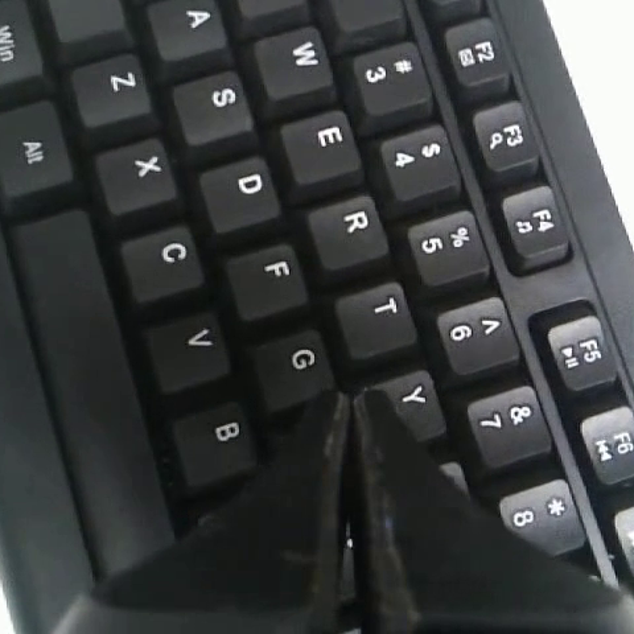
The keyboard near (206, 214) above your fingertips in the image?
yes
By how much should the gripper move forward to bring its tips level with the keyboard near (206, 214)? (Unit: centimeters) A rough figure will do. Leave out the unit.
3
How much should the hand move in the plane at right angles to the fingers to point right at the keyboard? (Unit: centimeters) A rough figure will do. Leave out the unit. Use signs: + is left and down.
(+3, -4)
